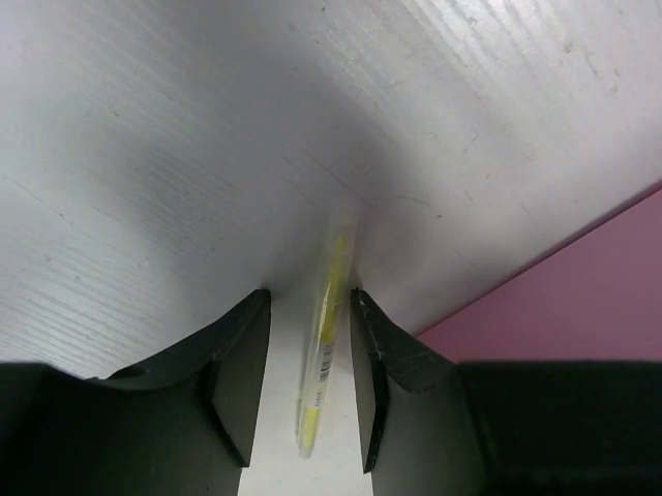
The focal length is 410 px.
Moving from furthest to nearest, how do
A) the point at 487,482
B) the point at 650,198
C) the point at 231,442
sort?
the point at 650,198 > the point at 231,442 > the point at 487,482

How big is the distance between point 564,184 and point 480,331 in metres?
0.055

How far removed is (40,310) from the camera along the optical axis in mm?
154

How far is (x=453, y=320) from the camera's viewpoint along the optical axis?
153 mm

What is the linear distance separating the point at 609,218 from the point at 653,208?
0.013m

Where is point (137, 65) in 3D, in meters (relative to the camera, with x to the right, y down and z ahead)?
(-0.046, -0.046, 0.099)

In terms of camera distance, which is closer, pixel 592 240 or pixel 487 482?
pixel 487 482

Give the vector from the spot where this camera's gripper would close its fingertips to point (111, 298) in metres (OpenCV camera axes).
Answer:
(-0.073, 0.000, 0.001)

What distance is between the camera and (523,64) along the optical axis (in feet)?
0.329

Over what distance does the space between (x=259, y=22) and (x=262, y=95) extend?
1.7 centimetres

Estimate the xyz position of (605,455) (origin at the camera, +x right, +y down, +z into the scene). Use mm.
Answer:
(21, 15, 29)

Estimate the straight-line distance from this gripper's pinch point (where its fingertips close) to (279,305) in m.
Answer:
0.012

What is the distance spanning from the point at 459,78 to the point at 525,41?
0.017 meters

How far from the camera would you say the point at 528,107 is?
10.7 cm

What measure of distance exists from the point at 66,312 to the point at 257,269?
0.078m

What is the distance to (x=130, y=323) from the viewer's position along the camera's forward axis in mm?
159

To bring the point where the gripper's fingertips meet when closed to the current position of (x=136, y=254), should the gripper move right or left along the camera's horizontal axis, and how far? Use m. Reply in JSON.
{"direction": "left", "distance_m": 0.058}

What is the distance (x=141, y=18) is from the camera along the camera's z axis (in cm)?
9.3

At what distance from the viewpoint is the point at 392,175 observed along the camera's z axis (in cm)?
12.0

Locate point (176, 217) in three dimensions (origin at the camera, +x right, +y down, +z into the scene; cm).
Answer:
(-4.6, -1.1, 12.8)

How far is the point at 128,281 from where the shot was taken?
145 mm

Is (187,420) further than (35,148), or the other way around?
(35,148)

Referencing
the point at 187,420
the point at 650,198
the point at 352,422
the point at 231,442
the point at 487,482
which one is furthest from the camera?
the point at 352,422

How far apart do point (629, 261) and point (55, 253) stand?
0.180 meters

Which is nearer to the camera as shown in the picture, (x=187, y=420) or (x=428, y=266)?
(x=187, y=420)

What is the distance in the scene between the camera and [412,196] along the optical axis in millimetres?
124

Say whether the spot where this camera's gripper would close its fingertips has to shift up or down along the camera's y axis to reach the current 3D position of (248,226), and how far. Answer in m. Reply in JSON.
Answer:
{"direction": "up", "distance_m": 0.025}
